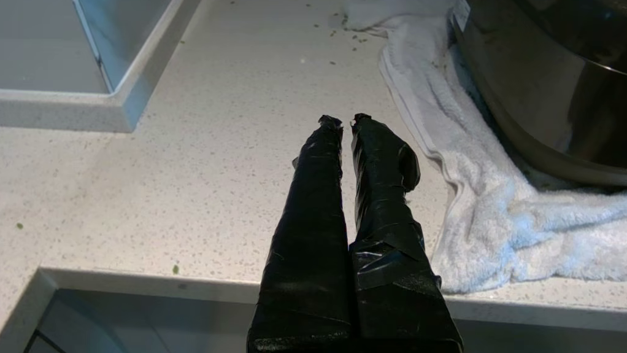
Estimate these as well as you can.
How far from the camera would you say the surface at [600, 20] is?
The picture puts the surface at [600, 20] at a depth of 29.8 cm.

Checking: how far is the surface at [540, 46] from my camera right now?
The picture puts the surface at [540, 46] at a depth of 34.6 cm.

quick check: the surface at [40, 38] or the surface at [271, 8] closer to cam?
Of the surface at [40, 38] and the surface at [271, 8], the shallower in depth is the surface at [40, 38].

The surface at [324, 86] — depth?
The distance from the camera to the surface at [324, 86] is 52.8 cm.

From the camera, how far is the surface at [526, 93]?
From where the picture was taken, the surface at [526, 93] is about 37.6 cm away.

Work out how far the surface at [540, 121] is from the camera's viewpoint.
The surface at [540, 121] appears at a camera distance of 37.0 cm.

I want to know how far the surface at [540, 46] is from the surface at [271, 8].
A straight line from the surface at [540, 46] to the surface at [271, 8] would be 45.1 cm long.

